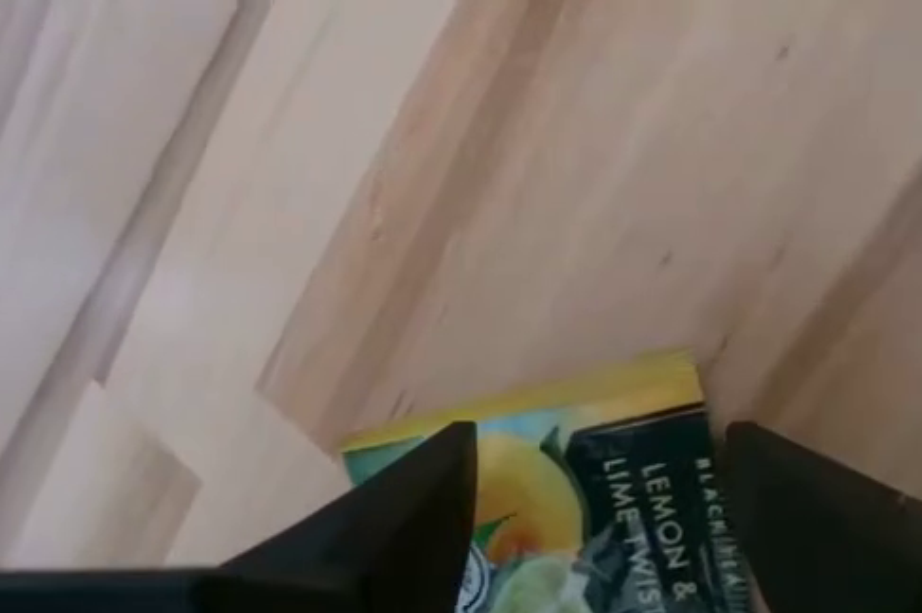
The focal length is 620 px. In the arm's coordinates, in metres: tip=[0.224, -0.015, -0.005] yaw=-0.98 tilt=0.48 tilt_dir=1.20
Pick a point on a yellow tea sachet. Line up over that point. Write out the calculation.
Yellow tea sachet: pixel (574, 521)
Spot straight below the gripper: (609, 451)
Gap right in the image ≈ -0.008 m
Gap up in the image ≈ -0.013 m
Image right, in the arm's axes = (cos(yaw), sin(yaw)) = (cos(-0.98), sin(-0.98)) = (0.557, -0.830)
Image up, in the arm's axes = (-sin(yaw), cos(yaw)) = (0.830, 0.557)
Move = gap right * image right + gap up * image up = -0.008 * (0.557, -0.830) + (-0.013) * (0.830, 0.557) = (-0.015, -0.001) m
New position = tip + move = (0.224, -0.015) + (-0.015, -0.001) = (0.209, -0.016) m
Distance to move = sqrt((-0.015)^2 + (-0.001)^2) = 0.015 m
Lined up before moving (within 0.02 m)? 0.015 < 0.02, so yes
